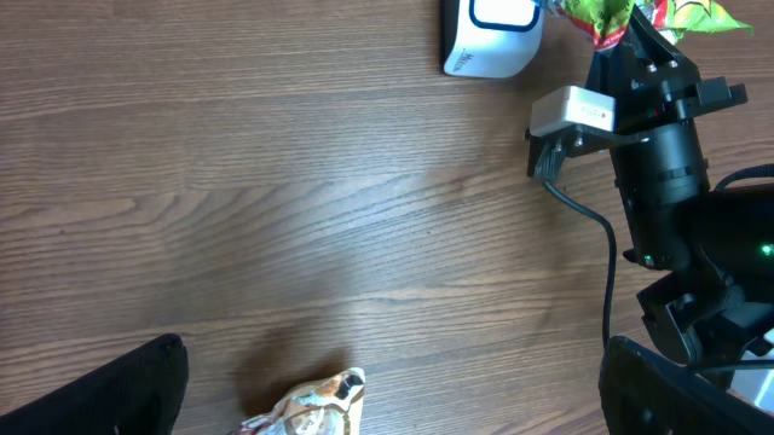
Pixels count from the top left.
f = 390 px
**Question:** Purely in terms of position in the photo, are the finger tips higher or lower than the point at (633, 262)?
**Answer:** lower

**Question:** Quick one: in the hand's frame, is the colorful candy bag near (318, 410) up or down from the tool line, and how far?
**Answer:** down 22.8 cm

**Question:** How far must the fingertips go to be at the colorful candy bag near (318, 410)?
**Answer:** 28.7 cm

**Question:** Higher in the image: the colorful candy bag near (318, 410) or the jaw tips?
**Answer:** the jaw tips

